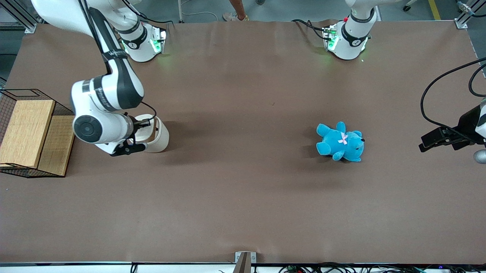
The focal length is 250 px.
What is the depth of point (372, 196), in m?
1.035
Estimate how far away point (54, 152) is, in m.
1.109
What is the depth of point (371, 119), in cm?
116.0
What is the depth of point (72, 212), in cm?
103.6
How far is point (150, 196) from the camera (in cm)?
105.8
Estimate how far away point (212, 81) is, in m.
1.247
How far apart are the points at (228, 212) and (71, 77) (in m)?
1.049
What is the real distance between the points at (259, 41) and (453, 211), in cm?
114.5
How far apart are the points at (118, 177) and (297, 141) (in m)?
0.800
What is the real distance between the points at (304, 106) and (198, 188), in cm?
61.5
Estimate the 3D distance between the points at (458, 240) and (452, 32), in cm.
106.9
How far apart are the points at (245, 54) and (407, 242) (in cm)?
108.7
